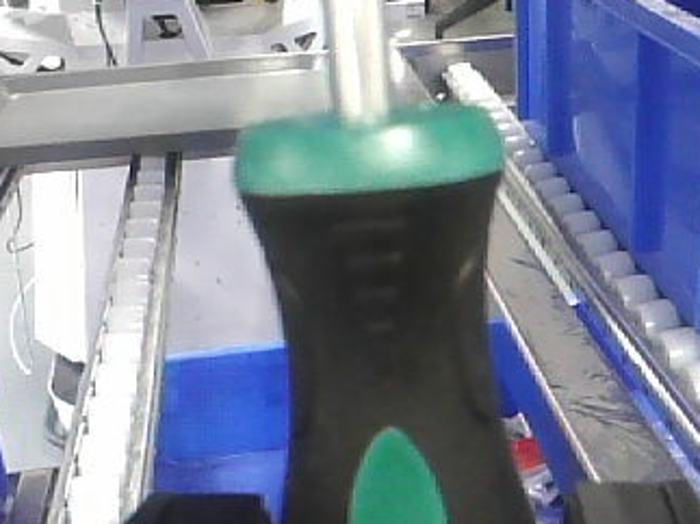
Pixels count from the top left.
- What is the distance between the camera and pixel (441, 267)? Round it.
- 10 centimetres.
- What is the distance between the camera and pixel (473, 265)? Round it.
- 10 centimetres.
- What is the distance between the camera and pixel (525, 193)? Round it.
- 81 centimetres.
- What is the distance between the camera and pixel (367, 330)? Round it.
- 10 centimetres.
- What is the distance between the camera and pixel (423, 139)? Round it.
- 9 centimetres.
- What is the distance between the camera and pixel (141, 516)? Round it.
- 10 centimetres.
